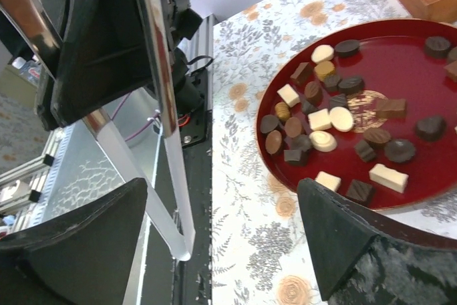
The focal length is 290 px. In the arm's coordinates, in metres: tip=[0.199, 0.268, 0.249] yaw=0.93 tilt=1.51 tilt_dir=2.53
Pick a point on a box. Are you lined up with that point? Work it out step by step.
Box: at (424, 2)
Going straight down, the gripper lands at: (327, 274)
Error right in the image: about 0.206 m
Error up in the image: about 0.308 m
Image right, in the arm's axes = (cos(yaw), sin(yaw)) = (cos(0.93), sin(0.93)) = (0.598, 0.802)
Image up, in the arm's axes = (-sin(yaw), cos(yaw)) = (-0.802, 0.598)
Move = error right * image right + error up * image up = 0.206 * (0.598, 0.802) + 0.308 * (-0.802, 0.598) = (-0.124, 0.349) m
Goal = tip + move = (0.199, 0.268) + (-0.124, 0.349) = (0.075, 0.617) m
Distance to move = sqrt((-0.124)^2 + 0.349^2) = 0.370 m
Lined up (within 0.02 m)? 0.370 >= 0.02, so no
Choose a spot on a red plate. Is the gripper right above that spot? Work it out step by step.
Red plate: at (403, 74)
Going straight down, the gripper lands at: (327, 274)
Error right in the image: about 0.155 m
Error up in the image: about 0.238 m
Image right, in the arm's axes = (cos(yaw), sin(yaw)) = (cos(0.93), sin(0.93)) = (0.598, 0.802)
Image up, in the arm's axes = (-sin(yaw), cos(yaw)) = (-0.802, 0.598)
Move = error right * image right + error up * image up = 0.155 * (0.598, 0.802) + 0.238 * (-0.802, 0.598) = (-0.098, 0.267) m
Goal = tip + move = (0.199, 0.268) + (-0.098, 0.267) = (0.101, 0.535) m
Distance to move = sqrt((-0.098)^2 + 0.267^2) = 0.284 m
Lined up (within 0.02 m)? 0.284 >= 0.02, so no
